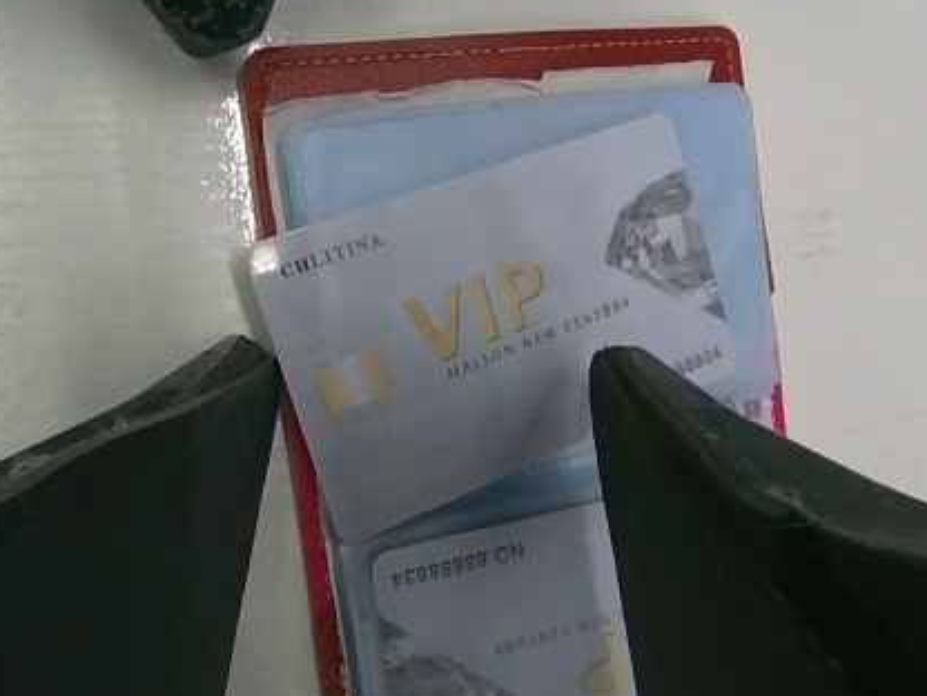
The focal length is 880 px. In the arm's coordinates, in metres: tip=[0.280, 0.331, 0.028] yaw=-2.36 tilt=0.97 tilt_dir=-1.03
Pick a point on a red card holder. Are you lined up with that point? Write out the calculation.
Red card holder: at (272, 103)
Spot straight below the gripper: (420, 369)
Error right in the image ≈ -0.026 m
Error up in the image ≈ 0.047 m
Image right, in the arm's axes = (cos(yaw), sin(yaw)) = (cos(-2.36), sin(-2.36)) = (-0.710, -0.704)
Image up, in the arm's axes = (-sin(yaw), cos(yaw)) = (0.704, -0.710)
Move = error right × image right + error up × image up = -0.026 × (-0.710, -0.704) + 0.047 × (0.704, -0.710) = (0.052, -0.015) m
New position = tip + move = (0.280, 0.331) + (0.052, -0.015) = (0.332, 0.316) m
Distance to move = √(0.052² + (-0.015)²) = 0.054 m
Lined up (within 0.02 m)? 0.054 ≥ 0.02, so no
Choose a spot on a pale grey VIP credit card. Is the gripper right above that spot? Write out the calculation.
Pale grey VIP credit card: at (495, 315)
Spot straight below the gripper: (420, 369)
Error right in the image ≈ 0.014 m
Error up in the image ≈ 0.010 m
Image right, in the arm's axes = (cos(yaw), sin(yaw)) = (cos(-2.36), sin(-2.36)) = (-0.710, -0.704)
Image up, in the arm's axes = (-sin(yaw), cos(yaw)) = (0.704, -0.710)
Move = error right × image right + error up × image up = 0.014 × (-0.710, -0.704) + 0.010 × (0.704, -0.710) = (-0.003, -0.017) m
New position = tip + move = (0.280, 0.331) + (-0.003, -0.017) = (0.277, 0.314) m
Distance to move = √((-0.003)² + (-0.017)²) = 0.017 m
Lined up (within 0.02 m)? 0.017 < 0.02, so yes
